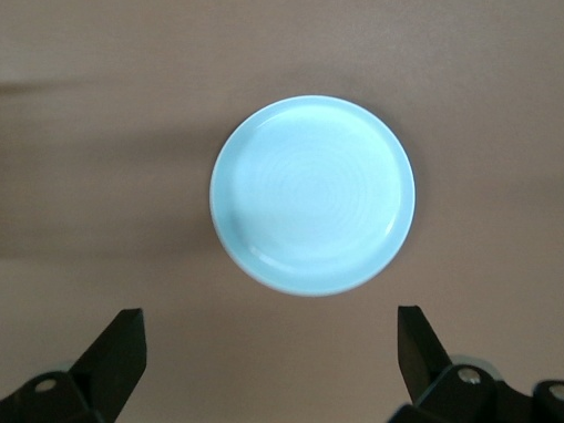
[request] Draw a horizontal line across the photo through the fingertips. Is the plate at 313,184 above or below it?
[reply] Above.
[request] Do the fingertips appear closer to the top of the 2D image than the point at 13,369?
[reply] Yes.
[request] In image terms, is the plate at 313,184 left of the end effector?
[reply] No.
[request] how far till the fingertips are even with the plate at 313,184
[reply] ~237 mm.
